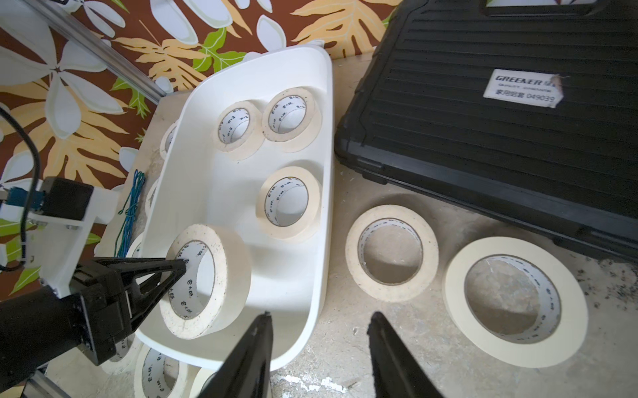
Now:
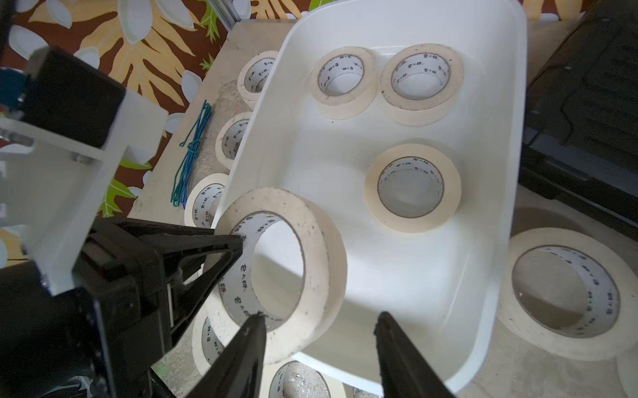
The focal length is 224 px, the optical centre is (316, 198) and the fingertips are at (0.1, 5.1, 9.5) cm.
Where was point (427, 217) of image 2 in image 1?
[299, 222]
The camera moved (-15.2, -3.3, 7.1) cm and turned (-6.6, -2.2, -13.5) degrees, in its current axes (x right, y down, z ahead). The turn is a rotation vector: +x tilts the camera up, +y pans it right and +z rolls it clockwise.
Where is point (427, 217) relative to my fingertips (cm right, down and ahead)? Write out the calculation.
Same point in image 1: (299, 222)
Lens distortion: small
Without the rotation = (299, 222) rotated by (6.6, 2.2, 13.5) degrees = (306, 193)
Parallax in x = 306 − 427 = -121 px
Pixels from centre = 306 − 316 = -10 px
Depth = (focal length × move right − pixels from centre × move ahead) ÷ parallax = (224 × (-15.2) − (-10) × 7.1) ÷ (-121) = (-3404.8 − (-71)) ÷ (-121) = -3333.8 ÷ (-121) = 27.6 cm
Right of the camera ≈ 13.5 cm
Down from the camera ≈ 2.2 cm
From the fingertips = (right, down, depth) − fingertips = (13.5, 2.2, 27.6) − (0.1, 5.1, 9.5) = (13.4, -2.9, 18.1) cm
Is that point where the fingertips would close? no
